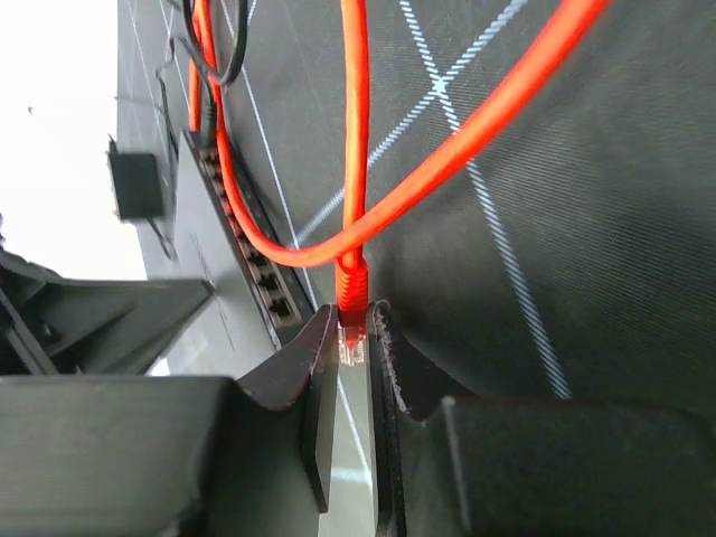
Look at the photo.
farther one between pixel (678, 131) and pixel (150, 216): pixel (150, 216)
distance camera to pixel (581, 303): 9.2cm
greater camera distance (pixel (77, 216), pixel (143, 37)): pixel (77, 216)
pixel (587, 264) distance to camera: 9.0cm
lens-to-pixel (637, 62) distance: 7.6cm
